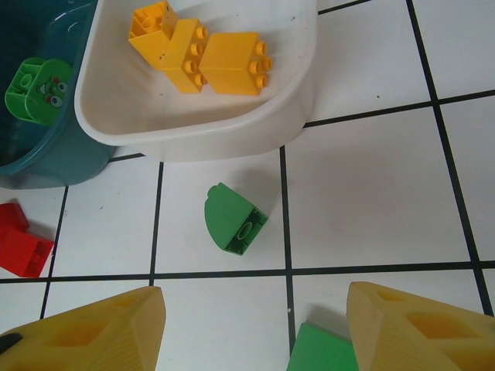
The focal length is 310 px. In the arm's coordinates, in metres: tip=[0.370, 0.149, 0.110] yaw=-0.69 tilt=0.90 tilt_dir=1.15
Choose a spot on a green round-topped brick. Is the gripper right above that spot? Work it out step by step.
Green round-topped brick: at (235, 219)
Going straight down, the gripper lands at: (307, 307)
Gap right in the image ≈ -0.032 m
Gap up in the image ≈ 0.048 m
Image right, in the arm's axes = (cos(yaw), sin(yaw)) = (cos(-0.69), sin(-0.69)) = (0.771, -0.637)
Image up, in the arm's axes = (-sin(yaw), cos(yaw)) = (0.637, 0.771)
Move = gap right * image right + gap up * image up = -0.032 * (0.771, -0.637) + 0.048 * (0.637, 0.771) = (0.006, 0.057) m
Goal = tip + move = (0.370, 0.149) + (0.006, 0.057) = (0.376, 0.206) m
Distance to move = sqrt(0.006^2 + 0.057^2) = 0.057 m
Lined up (within 0.02 m)? 0.057 >= 0.02, so no
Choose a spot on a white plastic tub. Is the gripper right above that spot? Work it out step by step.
White plastic tub: at (231, 139)
Going straight down, the gripper lands at: (307, 307)
Gap right in the image ≈ -0.029 m
Gap up in the image ≈ 0.092 m
Image right, in the arm's axes = (cos(yaw), sin(yaw)) = (cos(-0.69), sin(-0.69)) = (0.771, -0.637)
Image up, in the arm's axes = (-sin(yaw), cos(yaw)) = (0.637, 0.771)
Move = gap right * image right + gap up * image up = -0.029 * (0.771, -0.637) + 0.092 * (0.637, 0.771) = (0.036, 0.089) m
Goal = tip + move = (0.370, 0.149) + (0.036, 0.089) = (0.406, 0.238) m
Distance to move = sqrt(0.036^2 + 0.089^2) = 0.096 m
Lined up (within 0.02 m)? 0.096 >= 0.02, so no
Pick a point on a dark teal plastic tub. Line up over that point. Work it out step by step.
Dark teal plastic tub: at (53, 167)
Going straight down, the gripper lands at: (307, 307)
Gap right in the image ≈ -0.169 m
Gap up in the image ≈ 0.098 m
Image right, in the arm's axes = (cos(yaw), sin(yaw)) = (cos(-0.69), sin(-0.69)) = (0.771, -0.637)
Image up, in the arm's axes = (-sin(yaw), cos(yaw)) = (0.637, 0.771)
Move = gap right * image right + gap up * image up = -0.169 * (0.771, -0.637) + 0.098 * (0.637, 0.771) = (-0.068, 0.183) m
Goal = tip + move = (0.370, 0.149) + (-0.068, 0.183) = (0.302, 0.332) m
Distance to move = sqrt((-0.068)^2 + 0.183^2) = 0.195 m
Lined up already (within 0.02 m)? 0.195 >= 0.02, so no
